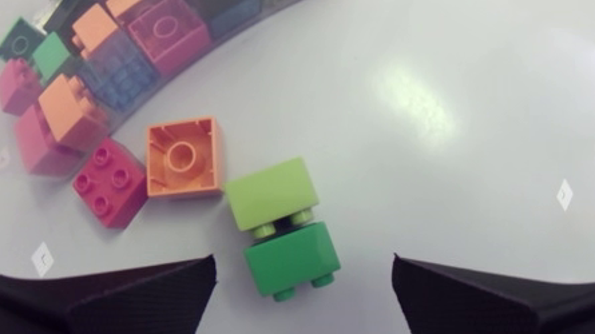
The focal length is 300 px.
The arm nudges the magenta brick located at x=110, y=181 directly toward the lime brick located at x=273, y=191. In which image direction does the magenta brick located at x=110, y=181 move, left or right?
right

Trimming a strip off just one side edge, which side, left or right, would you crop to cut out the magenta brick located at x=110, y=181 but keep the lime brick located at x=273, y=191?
left

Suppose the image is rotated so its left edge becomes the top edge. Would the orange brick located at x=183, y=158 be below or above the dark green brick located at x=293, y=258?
above

